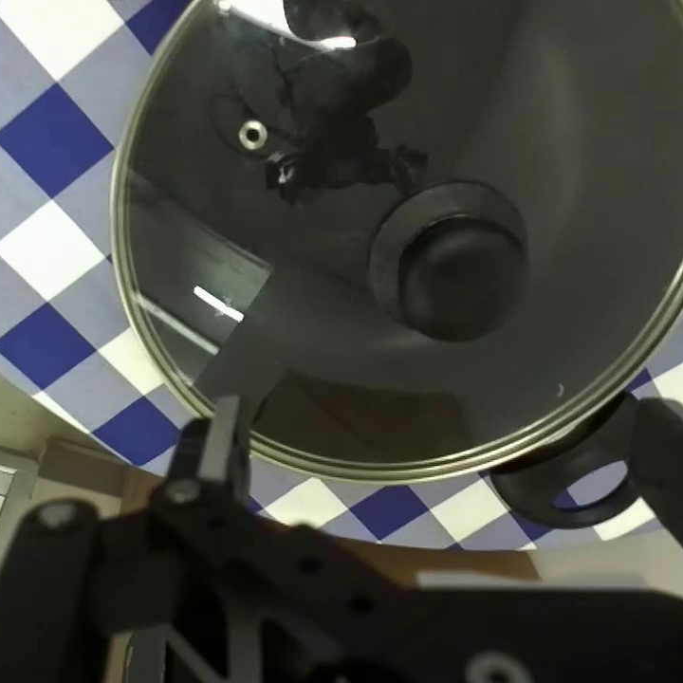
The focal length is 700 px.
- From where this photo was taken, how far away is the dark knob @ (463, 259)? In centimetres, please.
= 23.2
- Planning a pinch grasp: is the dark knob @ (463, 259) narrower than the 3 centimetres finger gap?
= No.
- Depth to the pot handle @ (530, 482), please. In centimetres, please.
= 35.2
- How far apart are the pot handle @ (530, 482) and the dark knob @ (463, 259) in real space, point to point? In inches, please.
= 6.5
